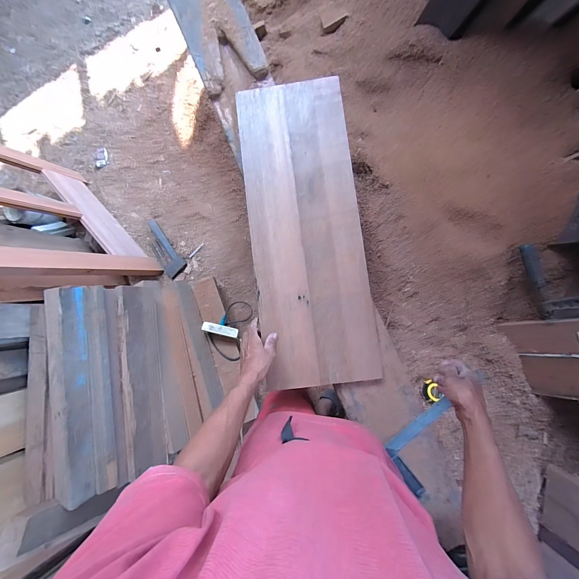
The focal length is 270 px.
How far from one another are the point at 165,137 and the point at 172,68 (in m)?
0.405

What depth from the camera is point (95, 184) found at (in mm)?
1561

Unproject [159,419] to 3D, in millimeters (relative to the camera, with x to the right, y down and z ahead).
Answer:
(-476, 477, 1006)

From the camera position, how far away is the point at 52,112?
167.5 centimetres

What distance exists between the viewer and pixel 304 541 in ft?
0.794

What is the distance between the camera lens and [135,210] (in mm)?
1525

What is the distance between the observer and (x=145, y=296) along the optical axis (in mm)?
1045

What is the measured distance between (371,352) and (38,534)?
1062mm

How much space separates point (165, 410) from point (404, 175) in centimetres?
115.8

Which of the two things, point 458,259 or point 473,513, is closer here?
point 473,513

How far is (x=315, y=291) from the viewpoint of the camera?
67.8 cm

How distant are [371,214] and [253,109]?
443mm

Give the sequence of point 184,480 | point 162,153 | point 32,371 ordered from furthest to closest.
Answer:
point 162,153
point 32,371
point 184,480

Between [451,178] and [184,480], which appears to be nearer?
[184,480]

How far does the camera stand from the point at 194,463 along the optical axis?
0.404m

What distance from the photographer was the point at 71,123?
1.644 m

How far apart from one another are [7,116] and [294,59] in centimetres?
195.3

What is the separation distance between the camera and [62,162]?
5.277 feet

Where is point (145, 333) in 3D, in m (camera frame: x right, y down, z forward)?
(-0.534, 0.163, 1.015)

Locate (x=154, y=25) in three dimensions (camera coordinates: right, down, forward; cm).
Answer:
(-78.9, -154.4, 160.7)

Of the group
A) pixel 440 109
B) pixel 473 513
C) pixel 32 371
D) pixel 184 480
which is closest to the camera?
pixel 184 480

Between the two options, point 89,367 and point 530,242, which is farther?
point 89,367

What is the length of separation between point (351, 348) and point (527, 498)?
2.577 feet
